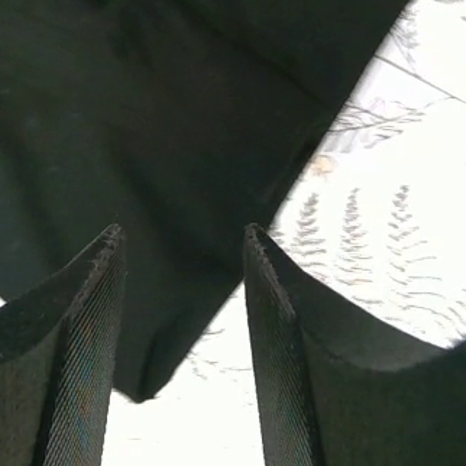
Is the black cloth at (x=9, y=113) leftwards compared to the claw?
yes

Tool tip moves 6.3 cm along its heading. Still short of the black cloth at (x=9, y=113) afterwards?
yes

